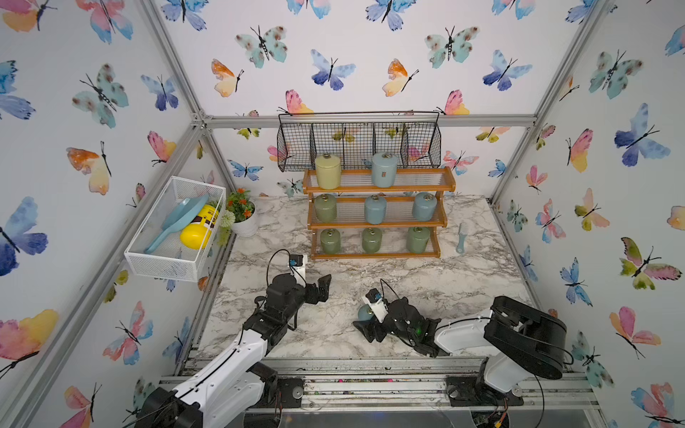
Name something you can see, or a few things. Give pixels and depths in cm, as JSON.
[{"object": "yellow tea canister", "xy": [328, 166], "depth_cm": 80.9}, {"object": "blue canister", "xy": [424, 205], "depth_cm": 91.6}, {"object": "black wire basket", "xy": [414, 138], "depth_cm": 99.0}, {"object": "potted flower plant", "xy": [240, 217], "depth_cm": 103.3}, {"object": "blue canister", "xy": [375, 205], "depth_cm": 91.4}, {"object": "yellow toy bottle", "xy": [197, 233], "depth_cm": 71.3}]
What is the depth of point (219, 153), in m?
1.053
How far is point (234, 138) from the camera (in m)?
1.020
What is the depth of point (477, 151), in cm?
106.1
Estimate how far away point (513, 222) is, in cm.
113.5
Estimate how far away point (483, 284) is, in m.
0.974
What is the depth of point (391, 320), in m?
0.754
